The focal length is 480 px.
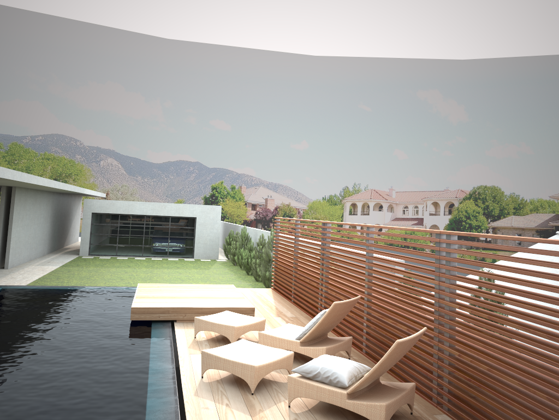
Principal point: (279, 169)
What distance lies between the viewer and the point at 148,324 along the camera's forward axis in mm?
7621

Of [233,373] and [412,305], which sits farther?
[412,305]

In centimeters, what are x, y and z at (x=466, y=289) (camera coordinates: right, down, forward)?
(172, 110, 443)

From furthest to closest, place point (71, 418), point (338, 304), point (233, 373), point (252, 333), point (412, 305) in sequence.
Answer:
point (252, 333) → point (338, 304) → point (412, 305) → point (233, 373) → point (71, 418)

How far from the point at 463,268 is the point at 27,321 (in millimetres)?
6458

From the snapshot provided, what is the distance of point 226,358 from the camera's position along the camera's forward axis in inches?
201

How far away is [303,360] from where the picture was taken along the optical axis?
20.1ft

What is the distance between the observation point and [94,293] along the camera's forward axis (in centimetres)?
999

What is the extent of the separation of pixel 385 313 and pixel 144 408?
2.98 metres

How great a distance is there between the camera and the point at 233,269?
20730 mm

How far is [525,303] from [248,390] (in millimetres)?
2835

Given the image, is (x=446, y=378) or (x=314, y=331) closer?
(x=446, y=378)

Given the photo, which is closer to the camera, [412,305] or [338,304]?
[412,305]

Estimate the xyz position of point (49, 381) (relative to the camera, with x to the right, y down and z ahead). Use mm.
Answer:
(-2376, 2191, 4994)

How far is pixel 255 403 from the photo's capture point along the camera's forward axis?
184 inches

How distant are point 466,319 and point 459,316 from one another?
10 centimetres

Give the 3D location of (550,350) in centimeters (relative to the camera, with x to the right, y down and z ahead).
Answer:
(194, 129, 345)

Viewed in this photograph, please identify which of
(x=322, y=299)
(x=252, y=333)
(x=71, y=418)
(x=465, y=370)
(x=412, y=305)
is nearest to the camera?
(x=71, y=418)

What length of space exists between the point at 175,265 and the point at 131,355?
51.7ft

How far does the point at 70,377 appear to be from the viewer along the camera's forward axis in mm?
5126

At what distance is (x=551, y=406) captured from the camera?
3494mm

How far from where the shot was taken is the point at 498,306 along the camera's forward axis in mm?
4093

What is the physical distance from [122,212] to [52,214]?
3.42 metres
